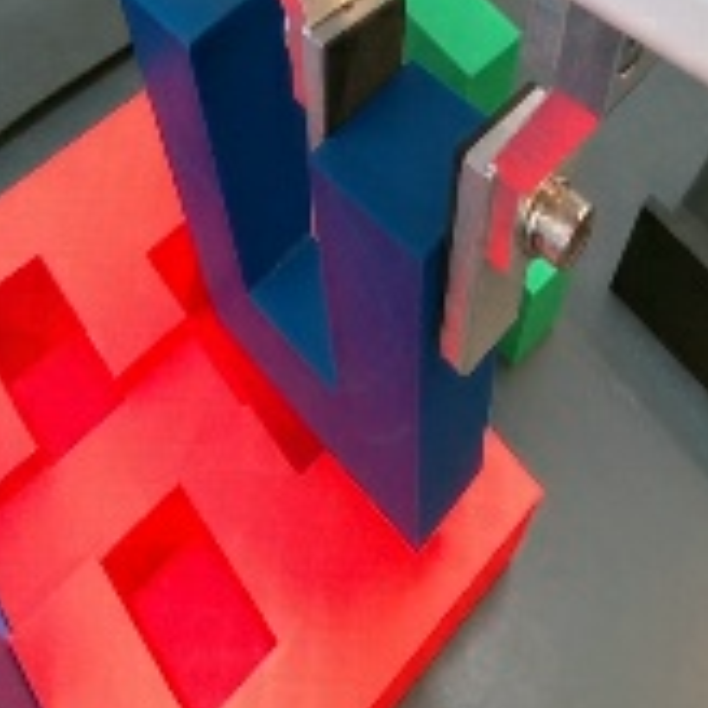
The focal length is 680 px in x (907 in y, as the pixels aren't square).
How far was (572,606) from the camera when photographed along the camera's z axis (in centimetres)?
28.1

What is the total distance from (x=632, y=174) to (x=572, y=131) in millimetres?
301

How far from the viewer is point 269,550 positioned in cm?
23.6

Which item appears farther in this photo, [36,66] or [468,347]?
[36,66]

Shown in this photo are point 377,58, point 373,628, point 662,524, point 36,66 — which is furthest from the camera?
point 36,66

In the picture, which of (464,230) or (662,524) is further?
(662,524)

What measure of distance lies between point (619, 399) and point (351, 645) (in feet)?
0.56

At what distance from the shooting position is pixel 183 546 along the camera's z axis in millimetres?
281

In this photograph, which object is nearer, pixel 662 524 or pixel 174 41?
pixel 174 41

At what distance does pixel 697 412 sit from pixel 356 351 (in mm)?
228

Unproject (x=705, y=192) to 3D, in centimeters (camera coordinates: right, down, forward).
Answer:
(18.5, -6.4, 35.4)

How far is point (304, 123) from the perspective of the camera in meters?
0.20

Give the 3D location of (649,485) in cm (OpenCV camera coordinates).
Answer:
(13.5, 4.5, 30.4)

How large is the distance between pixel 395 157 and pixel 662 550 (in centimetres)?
22.3

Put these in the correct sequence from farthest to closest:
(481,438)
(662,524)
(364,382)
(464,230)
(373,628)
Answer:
(662,524) → (373,628) → (481,438) → (364,382) → (464,230)

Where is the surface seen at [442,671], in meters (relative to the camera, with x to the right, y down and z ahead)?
(0.036, 0.097, 0.271)

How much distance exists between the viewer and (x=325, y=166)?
134mm

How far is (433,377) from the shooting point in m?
0.15

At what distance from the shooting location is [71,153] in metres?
0.31

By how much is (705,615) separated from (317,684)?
0.567ft

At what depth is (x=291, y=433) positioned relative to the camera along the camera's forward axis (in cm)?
30.2

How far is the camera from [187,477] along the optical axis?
0.814 ft
